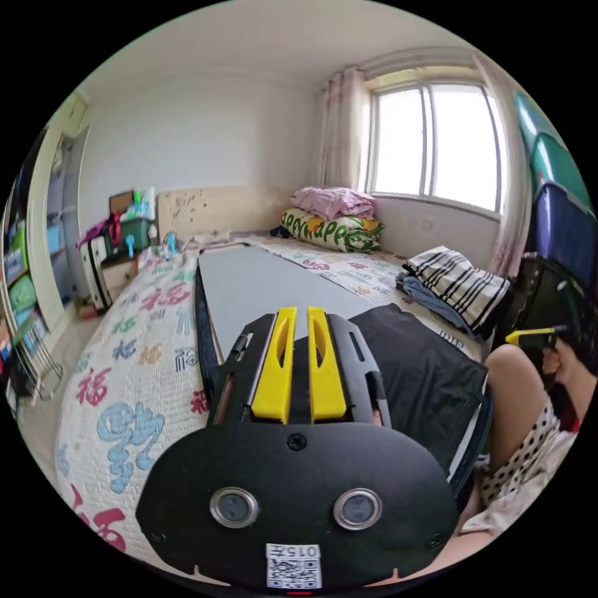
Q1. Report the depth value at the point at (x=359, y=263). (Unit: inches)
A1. 52.4 in.

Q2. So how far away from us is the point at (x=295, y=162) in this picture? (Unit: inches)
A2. 93.2 in.

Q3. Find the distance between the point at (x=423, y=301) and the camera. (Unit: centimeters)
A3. 72.8 cm.

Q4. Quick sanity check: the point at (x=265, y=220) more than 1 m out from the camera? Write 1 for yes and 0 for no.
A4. 1

